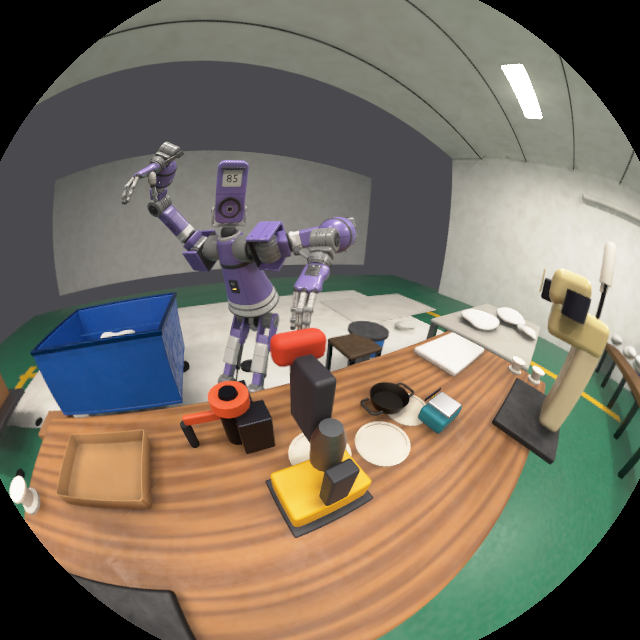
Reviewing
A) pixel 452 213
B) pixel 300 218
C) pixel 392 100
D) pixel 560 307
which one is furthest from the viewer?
pixel 300 218

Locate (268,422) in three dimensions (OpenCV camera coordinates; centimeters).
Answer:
(-11.8, 23.5, 44.5)

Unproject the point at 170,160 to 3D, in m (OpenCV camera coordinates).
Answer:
(-0.510, -0.544, 0.463)

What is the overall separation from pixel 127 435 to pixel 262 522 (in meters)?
0.431

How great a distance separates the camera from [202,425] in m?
0.513

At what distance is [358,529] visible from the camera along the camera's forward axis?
29.0cm

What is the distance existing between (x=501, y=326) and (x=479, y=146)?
525.3 centimetres

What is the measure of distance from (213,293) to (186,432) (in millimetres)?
4468

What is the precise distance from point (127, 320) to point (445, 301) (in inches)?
254.46

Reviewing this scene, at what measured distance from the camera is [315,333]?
0.332 m

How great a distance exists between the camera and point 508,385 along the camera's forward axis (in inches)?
28.55

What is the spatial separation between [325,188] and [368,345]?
8.488 m

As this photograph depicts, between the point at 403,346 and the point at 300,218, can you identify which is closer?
the point at 403,346

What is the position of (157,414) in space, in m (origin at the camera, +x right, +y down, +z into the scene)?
(-0.516, 0.300, 0.501)

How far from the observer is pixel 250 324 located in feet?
3.722

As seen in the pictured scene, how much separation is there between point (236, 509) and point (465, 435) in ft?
2.227

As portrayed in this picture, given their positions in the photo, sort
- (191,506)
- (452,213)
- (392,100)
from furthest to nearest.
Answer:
(452,213) > (392,100) > (191,506)

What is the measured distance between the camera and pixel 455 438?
19.97 inches

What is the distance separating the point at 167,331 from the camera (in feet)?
3.842

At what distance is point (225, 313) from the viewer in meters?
3.260

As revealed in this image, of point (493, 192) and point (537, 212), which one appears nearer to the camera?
point (537, 212)

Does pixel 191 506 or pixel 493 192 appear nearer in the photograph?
pixel 191 506

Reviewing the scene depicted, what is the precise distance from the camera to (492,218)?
4011 millimetres
